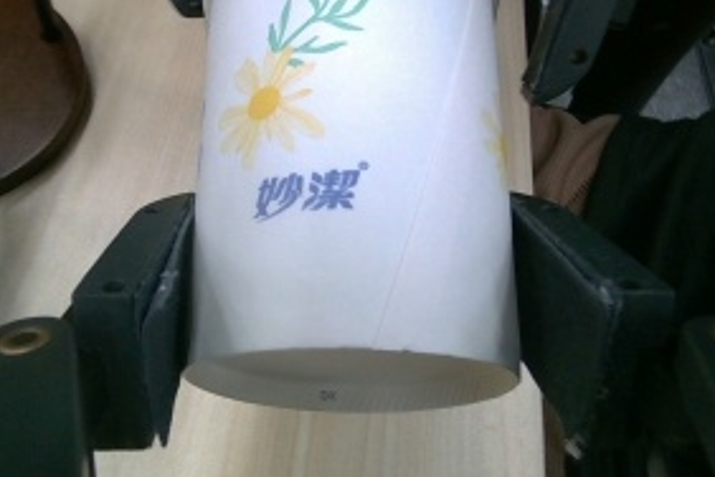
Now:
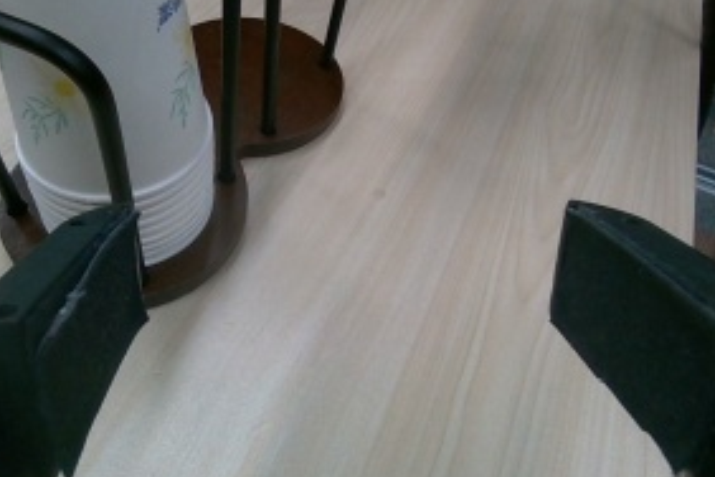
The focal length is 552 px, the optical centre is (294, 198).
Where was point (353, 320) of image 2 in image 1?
hidden
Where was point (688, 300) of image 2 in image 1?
on the gripper
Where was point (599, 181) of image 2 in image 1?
hidden
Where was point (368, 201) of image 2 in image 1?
hidden
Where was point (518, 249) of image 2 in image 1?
hidden
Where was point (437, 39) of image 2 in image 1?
out of view
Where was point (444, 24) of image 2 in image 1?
out of view
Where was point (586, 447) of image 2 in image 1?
[444, 473]
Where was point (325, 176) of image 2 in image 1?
[84, 203]
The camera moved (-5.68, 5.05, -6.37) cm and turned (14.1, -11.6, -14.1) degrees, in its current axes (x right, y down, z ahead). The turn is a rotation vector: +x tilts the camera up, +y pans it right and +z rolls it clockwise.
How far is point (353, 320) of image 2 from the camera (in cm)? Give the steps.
Match in image 1: hidden, so can't triangulate
Depth ≈ 22.9 cm
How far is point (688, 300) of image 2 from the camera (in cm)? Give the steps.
Match in image 1: it moves with the camera, so can't triangulate
Depth ≈ 6.0 cm
